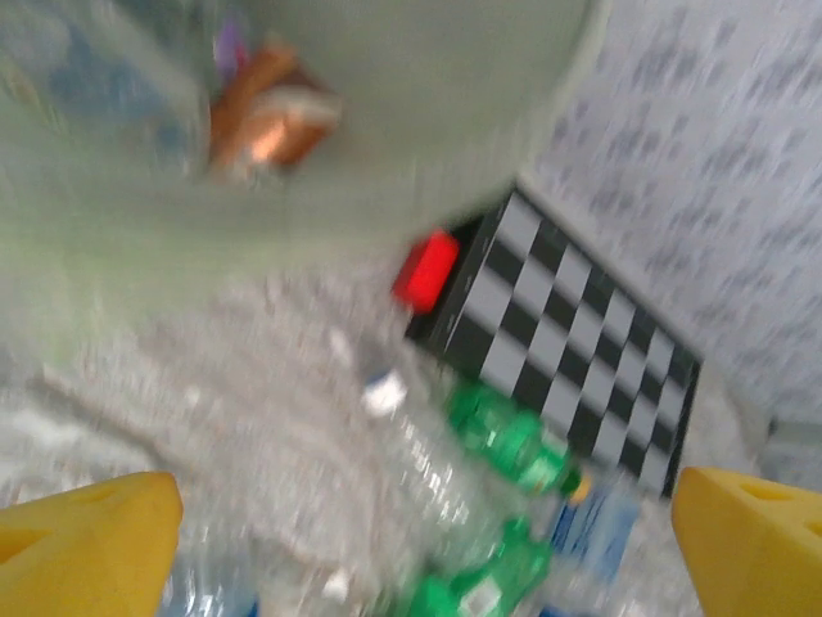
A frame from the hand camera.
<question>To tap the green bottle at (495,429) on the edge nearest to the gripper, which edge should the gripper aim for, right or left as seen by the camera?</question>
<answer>left</answer>
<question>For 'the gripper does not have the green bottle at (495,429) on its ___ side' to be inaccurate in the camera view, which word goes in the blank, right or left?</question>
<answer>right</answer>
